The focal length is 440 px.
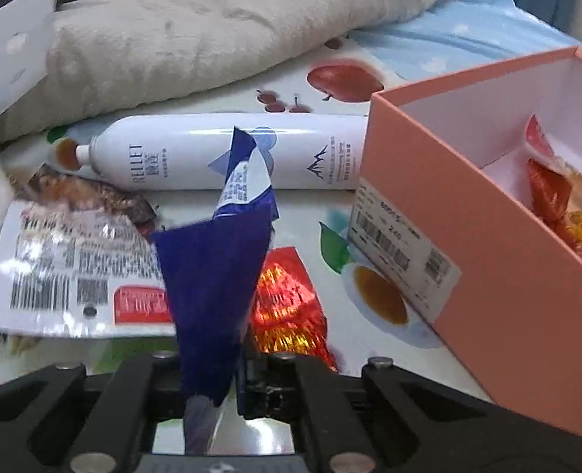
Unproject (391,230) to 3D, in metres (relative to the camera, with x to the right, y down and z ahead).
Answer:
(0.065, -0.003, 0.276)

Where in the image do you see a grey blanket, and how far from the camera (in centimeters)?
(224, 10), 45.1 centimeters

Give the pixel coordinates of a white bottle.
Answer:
(224, 152)

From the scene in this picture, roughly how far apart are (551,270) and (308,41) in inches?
15.43

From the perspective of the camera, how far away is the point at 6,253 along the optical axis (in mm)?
207

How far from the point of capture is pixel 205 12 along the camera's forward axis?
45.0 centimetres

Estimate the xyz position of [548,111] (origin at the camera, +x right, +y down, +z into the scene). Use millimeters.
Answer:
(294, -135, 416)

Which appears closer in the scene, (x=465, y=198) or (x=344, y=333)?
(x=465, y=198)

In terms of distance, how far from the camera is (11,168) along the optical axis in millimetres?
344

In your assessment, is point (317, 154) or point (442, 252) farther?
point (317, 154)

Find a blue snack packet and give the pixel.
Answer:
(212, 284)

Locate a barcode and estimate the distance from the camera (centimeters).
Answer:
[41,291], 20.8 centimeters

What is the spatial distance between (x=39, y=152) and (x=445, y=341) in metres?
0.380

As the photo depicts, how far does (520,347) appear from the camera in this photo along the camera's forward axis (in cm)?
20.9

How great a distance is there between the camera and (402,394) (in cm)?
8.6

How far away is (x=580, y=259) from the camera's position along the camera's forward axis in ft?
0.532

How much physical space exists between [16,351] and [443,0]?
852mm

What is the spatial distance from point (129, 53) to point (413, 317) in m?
0.334

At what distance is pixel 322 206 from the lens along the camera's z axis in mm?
344

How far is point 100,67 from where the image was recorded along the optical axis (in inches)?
14.03

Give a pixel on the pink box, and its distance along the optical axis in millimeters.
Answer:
(490, 275), 215 millimeters

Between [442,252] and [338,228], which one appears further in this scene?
[338,228]

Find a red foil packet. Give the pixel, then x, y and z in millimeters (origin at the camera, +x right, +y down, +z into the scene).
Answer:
(282, 304), at (-5, 41, 265)
